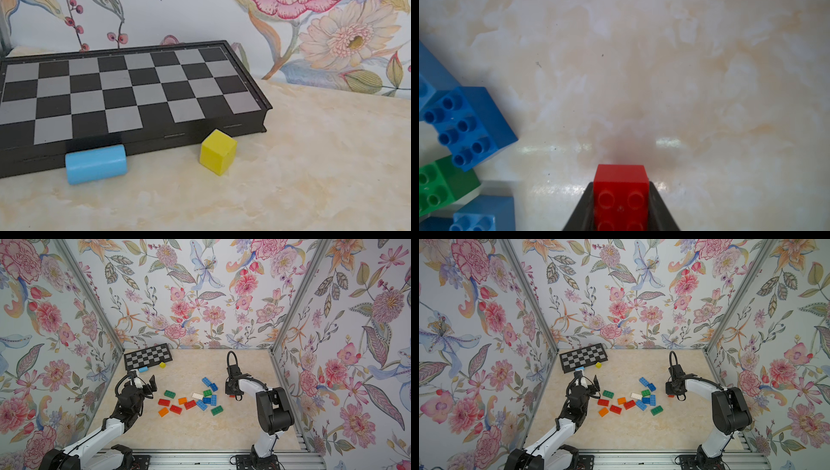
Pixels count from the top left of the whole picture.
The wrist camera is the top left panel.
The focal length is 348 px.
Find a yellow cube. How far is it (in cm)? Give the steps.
Pixel: (218, 150)
Endpoints: (207, 168), (228, 136)
Size in the image = sqrt((228 - 207)^2 + (168 - 136)^2) = 38 px
Actual size: about 4.0 cm
Distance = focal length * actual size / size in the image = 348 * 4.0 / 38 = 36.6 cm
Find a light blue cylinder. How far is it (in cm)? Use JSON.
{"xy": [96, 164], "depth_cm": 34.2}
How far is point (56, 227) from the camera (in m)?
0.312
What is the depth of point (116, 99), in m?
0.399
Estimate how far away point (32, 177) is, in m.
0.351
